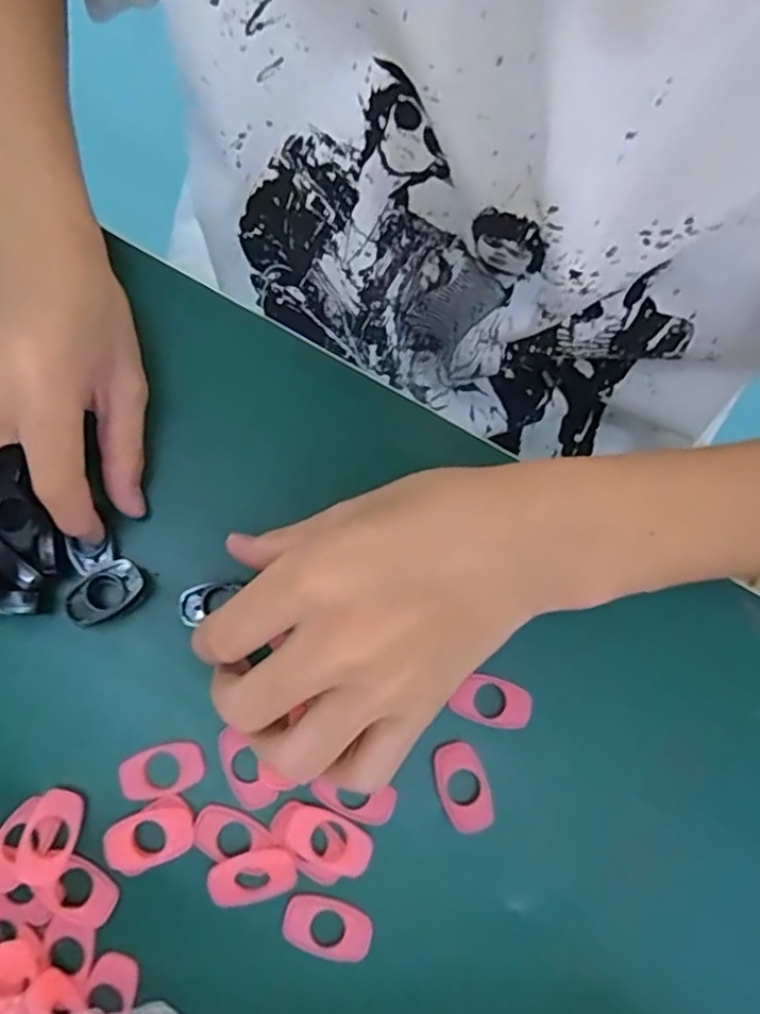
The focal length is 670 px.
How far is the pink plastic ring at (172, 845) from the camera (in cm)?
25.4
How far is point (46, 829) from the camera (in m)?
0.25
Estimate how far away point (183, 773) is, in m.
0.26
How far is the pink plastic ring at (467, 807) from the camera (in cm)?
26.2
